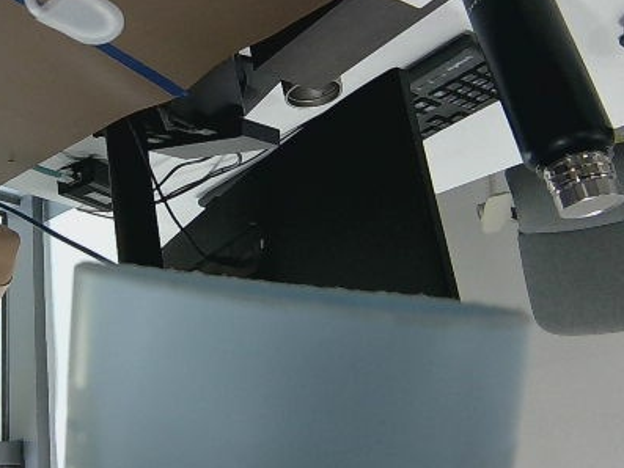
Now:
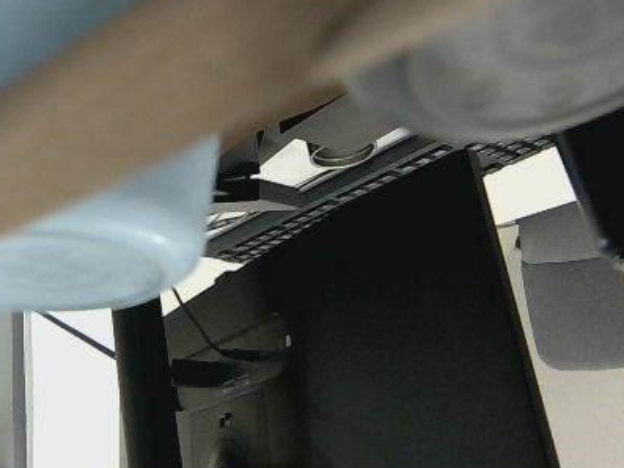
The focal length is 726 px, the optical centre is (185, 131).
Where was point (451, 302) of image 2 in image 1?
[384, 188]
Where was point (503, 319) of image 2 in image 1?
[420, 195]
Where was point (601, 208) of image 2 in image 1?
[524, 122]
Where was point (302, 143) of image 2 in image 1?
[278, 85]
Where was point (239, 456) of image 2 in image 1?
hidden
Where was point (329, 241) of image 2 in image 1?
[294, 156]
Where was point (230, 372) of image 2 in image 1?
hidden
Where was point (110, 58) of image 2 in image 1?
out of view
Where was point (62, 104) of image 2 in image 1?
out of view
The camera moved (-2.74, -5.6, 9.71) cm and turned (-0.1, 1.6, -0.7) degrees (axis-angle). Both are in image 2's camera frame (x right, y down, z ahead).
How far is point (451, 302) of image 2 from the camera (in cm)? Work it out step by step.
Match in image 1: (384, 188)
Lens distortion: small
With the camera's turn undone = (384, 188) rotated by (0.1, -1.6, 0.7) degrees = (362, 189)
Shift in y = 189 - 302 = -113 px
Pixels from centre = 189 - 131 = 58 px
Depth = (focal length * move down - pixels from centre * move ahead) / shift = (726 * (-5.6) - 58 * 9.71) / (-113) = (-4065.6 - 563.18) / (-113) = -4628.78 / (-113) = 41.0 cm
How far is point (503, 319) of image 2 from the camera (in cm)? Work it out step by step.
Match in image 1: (420, 195)
Lens distortion: small
With the camera's turn undone = (420, 195) rotated by (0.1, -1.6, 0.7) degrees = (397, 196)
Shift in y = 196 - 319 = -123 px
Pixels from centre = 196 - 131 = 65 px
Depth = (focal length * move down - pixels from centre * move ahead) / shift = (726 * (-5.6) - 65 * 9.71) / (-123) = (-4065.6 - 631.15) / (-123) = -4696.75 / (-123) = 38.2 cm
